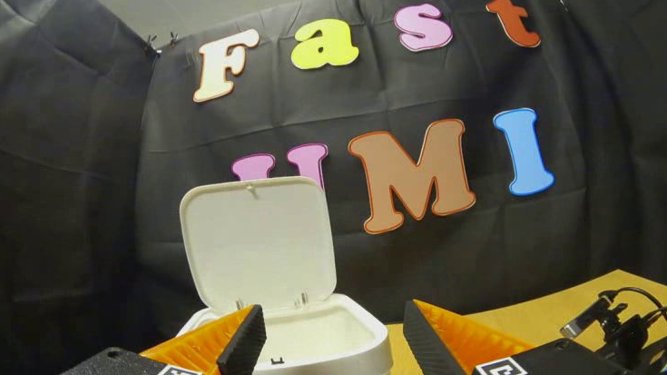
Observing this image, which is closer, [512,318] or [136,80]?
[512,318]

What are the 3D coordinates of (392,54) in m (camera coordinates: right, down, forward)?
(0.183, -0.458, 0.775)

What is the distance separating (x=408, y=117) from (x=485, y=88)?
260 millimetres

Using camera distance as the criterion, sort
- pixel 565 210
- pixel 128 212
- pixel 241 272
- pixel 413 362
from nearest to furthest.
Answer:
pixel 241 272
pixel 413 362
pixel 565 210
pixel 128 212

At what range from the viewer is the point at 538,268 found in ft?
2.15

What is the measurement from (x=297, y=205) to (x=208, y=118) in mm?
689

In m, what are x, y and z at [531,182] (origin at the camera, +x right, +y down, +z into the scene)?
(0.558, -0.006, 0.674)

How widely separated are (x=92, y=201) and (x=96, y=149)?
0.587ft

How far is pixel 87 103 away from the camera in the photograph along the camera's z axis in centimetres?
58.7

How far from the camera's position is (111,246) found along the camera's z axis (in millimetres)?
681

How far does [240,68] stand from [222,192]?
28.25 inches

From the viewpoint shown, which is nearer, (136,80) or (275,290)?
(275,290)

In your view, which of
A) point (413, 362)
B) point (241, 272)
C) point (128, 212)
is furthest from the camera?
point (128, 212)

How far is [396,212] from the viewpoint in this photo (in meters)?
0.75

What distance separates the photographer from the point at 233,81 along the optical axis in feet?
2.80

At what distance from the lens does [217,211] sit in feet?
1.07

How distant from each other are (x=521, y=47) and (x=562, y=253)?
72.7 centimetres

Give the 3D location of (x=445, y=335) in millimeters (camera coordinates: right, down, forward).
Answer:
(49, 76, 105)

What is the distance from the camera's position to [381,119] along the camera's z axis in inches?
30.07

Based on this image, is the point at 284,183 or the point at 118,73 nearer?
the point at 284,183

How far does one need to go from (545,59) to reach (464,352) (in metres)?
0.97

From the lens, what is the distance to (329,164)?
78.3cm

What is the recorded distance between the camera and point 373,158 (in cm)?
75.6
